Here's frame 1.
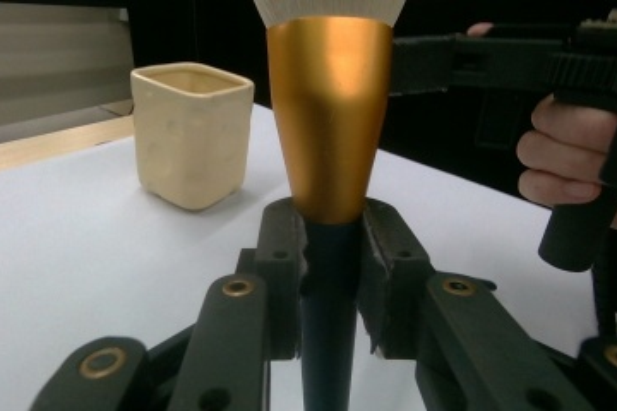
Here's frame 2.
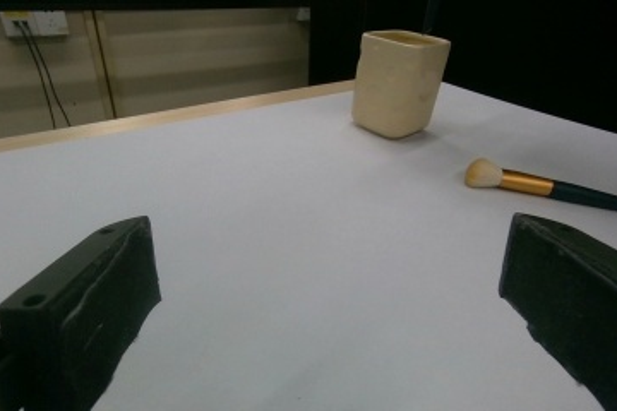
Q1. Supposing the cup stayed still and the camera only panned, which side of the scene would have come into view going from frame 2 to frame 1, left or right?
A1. right

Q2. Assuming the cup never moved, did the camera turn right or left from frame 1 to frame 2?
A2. left

